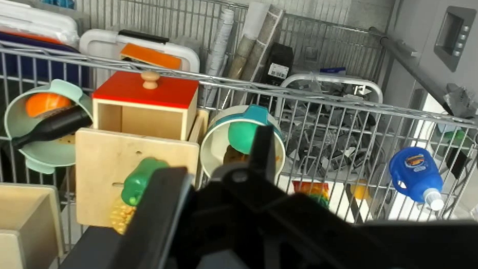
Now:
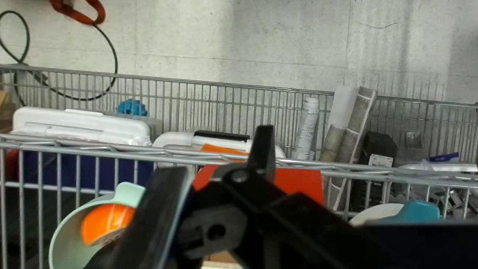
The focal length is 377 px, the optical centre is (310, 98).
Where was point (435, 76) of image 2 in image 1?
[341, 0]
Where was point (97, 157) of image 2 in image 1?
[34, 58]
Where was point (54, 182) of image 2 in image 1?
[1, 72]
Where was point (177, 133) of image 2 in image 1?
[103, 31]
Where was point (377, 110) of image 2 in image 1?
[285, 26]
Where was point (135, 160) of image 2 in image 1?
[64, 63]
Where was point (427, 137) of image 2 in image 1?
[323, 52]
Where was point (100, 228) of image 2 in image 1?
[40, 107]
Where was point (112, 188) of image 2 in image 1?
[47, 80]
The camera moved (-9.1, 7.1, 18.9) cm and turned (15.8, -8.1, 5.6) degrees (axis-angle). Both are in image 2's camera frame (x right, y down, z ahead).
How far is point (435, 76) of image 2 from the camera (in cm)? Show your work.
Same point in image 1: (341, 0)
Lens distortion: small
Corrected for the turn = (341, 0) rotated by (-15.8, 8.1, -5.6) degrees = (389, 100)
Parallax in x = 389 - 435 = -46 px
Pixels from centre = 389 - 310 = 79 px
Depth = (focal length * move right - pixels from centre * move ahead) / parallax = (377 * (-9.1) - 79 * 18.9) / (-46) = (-3430.7 - 1493.1) / (-46) = -4923.8 / (-46) = 107.0 cm
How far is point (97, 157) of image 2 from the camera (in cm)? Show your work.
Same point in image 1: (34, 58)
Lens distortion: small
Corrected for the turn = (34, 58) rotated by (-15.8, 8.1, -5.6) degrees = (107, 185)
Parallax in y = 185 - 157 = 28 px
Pixels from centre = 185 - 98 = 87 px
Depth = (focal length * move down - pixels from centre * move ahead) / parallax = (377 * 7.1 - 87 * 18.9) / 28 = (2676.7 - 1644.3) / 28 = 1032.4 / 28 = 36.9 cm
